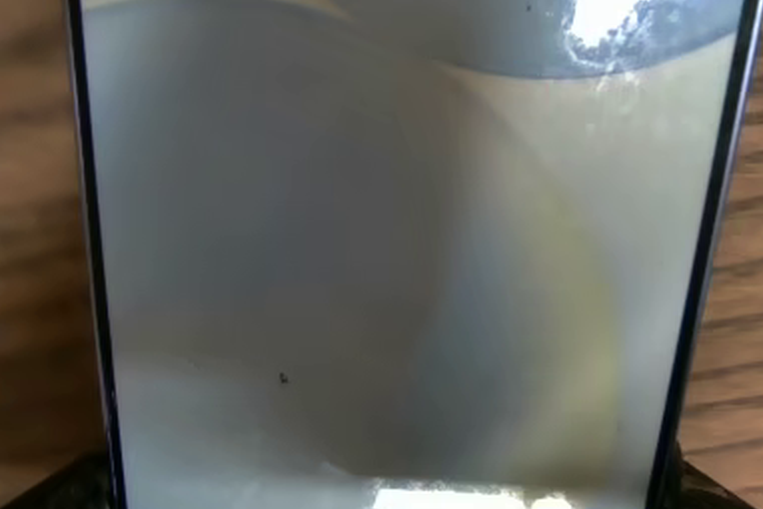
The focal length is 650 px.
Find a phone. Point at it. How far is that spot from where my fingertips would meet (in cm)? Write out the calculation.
Where the fingertips would meet: at (389, 490), depth ≈ 9.5 cm
Phone: at (408, 88), depth ≈ 7.0 cm
Ahead = object depth − fingertip depth = 7.0 − 9.5 = -2.5 cm
Right of the fingertips ≈ 0.2 cm
Down from the fingertips ≈ -5.2 cm
Distance = √(ahead² + right² + down²) = √((-2.5)² + 0.2² + (-5.2)²) = 5.8 cm
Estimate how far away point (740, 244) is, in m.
0.09
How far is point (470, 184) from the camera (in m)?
0.07
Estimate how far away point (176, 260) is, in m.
0.08
